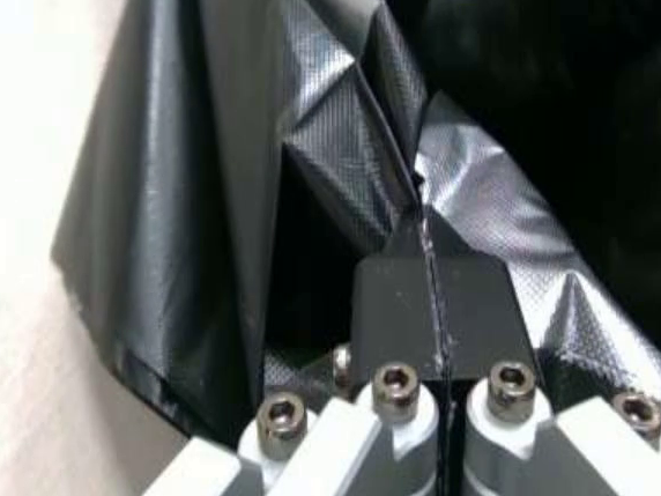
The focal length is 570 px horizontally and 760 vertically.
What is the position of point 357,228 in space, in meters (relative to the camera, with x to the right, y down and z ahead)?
(0.007, -0.004, 0.145)

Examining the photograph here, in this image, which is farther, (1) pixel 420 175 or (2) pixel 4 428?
(2) pixel 4 428

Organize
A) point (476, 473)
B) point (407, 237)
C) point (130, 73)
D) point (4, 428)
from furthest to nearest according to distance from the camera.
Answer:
point (4, 428), point (130, 73), point (407, 237), point (476, 473)

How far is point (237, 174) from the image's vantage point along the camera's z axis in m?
0.159

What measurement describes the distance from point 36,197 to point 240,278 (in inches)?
3.97

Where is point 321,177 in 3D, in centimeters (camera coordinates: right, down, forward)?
(-0.2, -1.3, 14.3)

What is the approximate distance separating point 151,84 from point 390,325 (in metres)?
0.092

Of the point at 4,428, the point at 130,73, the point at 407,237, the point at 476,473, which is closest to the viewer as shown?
the point at 476,473

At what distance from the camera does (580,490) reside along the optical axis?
0.083m

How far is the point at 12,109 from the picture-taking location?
0.209 m

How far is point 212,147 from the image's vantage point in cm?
16.8

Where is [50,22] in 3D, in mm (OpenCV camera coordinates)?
(-103, -63, 214)

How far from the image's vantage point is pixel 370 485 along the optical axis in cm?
9.0

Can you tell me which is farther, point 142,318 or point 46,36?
point 46,36

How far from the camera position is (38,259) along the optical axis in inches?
8.45

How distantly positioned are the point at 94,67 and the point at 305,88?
11.6cm

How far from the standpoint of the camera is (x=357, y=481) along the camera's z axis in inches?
3.37

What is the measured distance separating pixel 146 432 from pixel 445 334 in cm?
16.1

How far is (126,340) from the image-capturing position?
0.521 feet

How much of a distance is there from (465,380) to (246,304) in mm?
69

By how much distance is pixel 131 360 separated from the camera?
0.160m

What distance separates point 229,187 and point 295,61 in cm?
3.4

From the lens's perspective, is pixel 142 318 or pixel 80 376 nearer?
pixel 142 318
